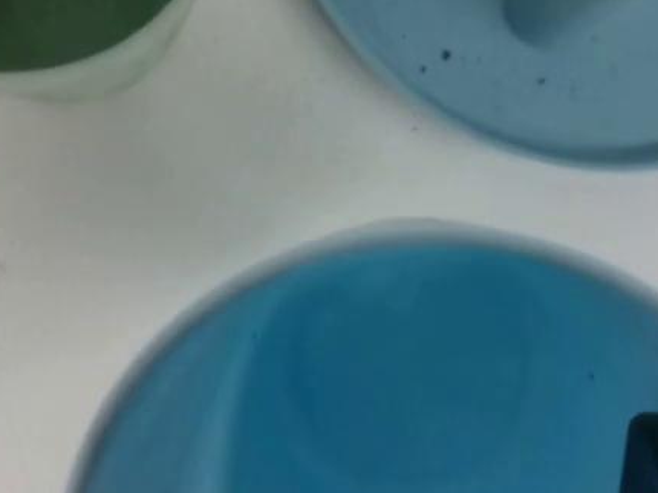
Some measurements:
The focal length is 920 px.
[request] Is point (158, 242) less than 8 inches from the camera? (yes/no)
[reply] No
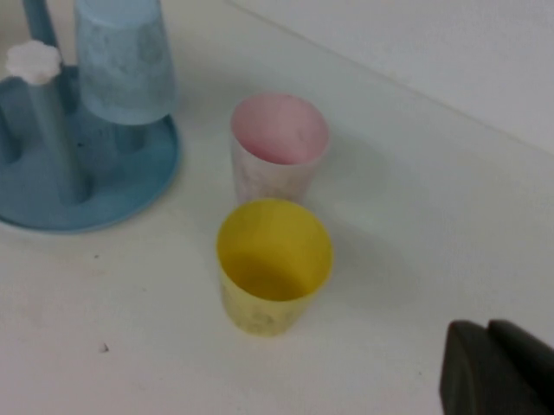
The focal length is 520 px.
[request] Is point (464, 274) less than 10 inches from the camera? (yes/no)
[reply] No
